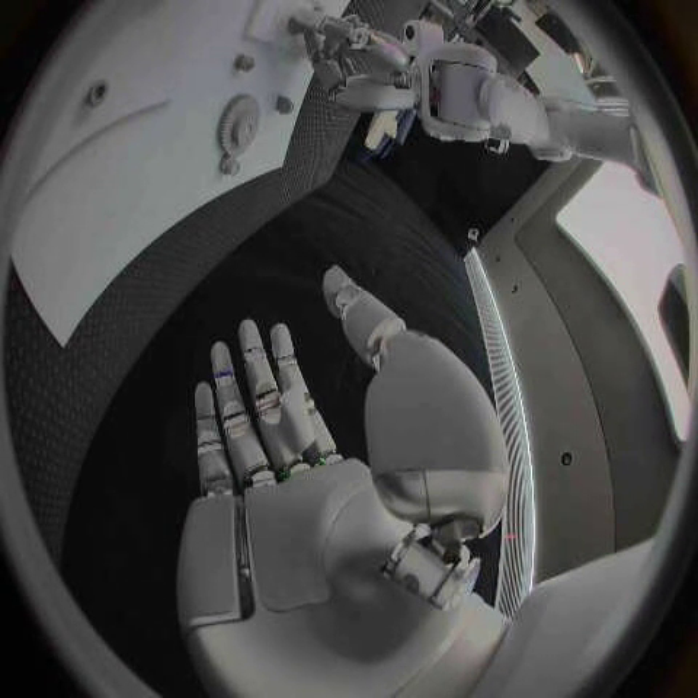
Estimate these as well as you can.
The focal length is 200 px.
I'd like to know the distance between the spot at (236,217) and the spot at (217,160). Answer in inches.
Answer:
~4.9 in
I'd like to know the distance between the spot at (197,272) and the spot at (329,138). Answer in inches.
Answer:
~17.4 in
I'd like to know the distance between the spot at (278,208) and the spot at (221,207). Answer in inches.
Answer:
~8.9 in
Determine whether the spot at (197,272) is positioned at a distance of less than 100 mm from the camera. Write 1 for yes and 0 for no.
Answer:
0
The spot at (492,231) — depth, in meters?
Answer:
I'd estimate 2.271 m.
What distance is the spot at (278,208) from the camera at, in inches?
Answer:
Looks like 16.7 in.
